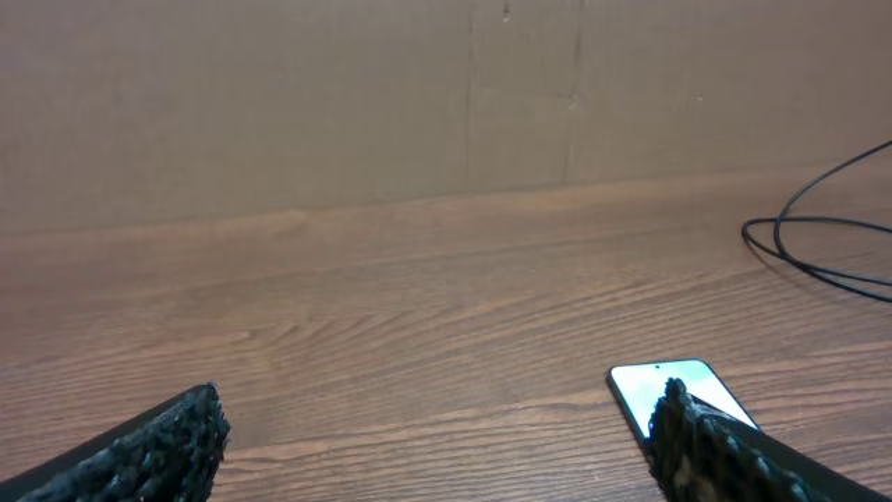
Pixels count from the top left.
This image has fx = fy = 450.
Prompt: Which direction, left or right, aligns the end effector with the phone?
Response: To reach the phone, the hand has to go right.

